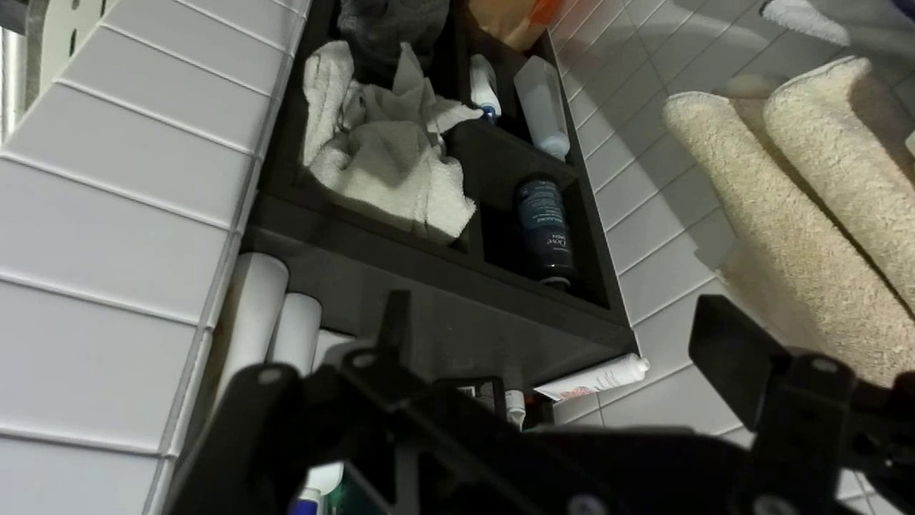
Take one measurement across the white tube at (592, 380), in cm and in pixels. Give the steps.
Physical size: about 12.9 cm
Endpoints: (547, 396), (649, 362)
Apparent size = sqrt((649 - 547)^2 + (396 - 362)^2) = 108 px
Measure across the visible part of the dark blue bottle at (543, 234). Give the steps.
Physical size: about 6.9 cm
Endpoints: (520, 239), (569, 230)
Apparent size = sqrt((569 - 520)^2 + (239 - 230)^2) = 50 px
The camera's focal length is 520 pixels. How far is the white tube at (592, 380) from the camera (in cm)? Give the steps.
Depth = focal length * physical size / apparent size = 520 * 12.9 / 108 = 62.1 cm
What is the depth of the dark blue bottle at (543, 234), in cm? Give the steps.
Depth = focal length * physical size / apparent size = 520 * 6.9 / 50 = 71.8 cm
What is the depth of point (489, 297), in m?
0.500
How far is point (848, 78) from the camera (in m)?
0.388
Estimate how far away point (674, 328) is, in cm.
59.7
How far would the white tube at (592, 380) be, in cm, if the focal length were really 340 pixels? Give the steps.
Depth = focal length * physical size / apparent size = 340 * 12.9 / 108 = 40.6 cm
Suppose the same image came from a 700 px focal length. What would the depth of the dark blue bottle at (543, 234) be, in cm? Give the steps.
Depth = focal length * physical size / apparent size = 700 * 6.9 / 50 = 96.6 cm
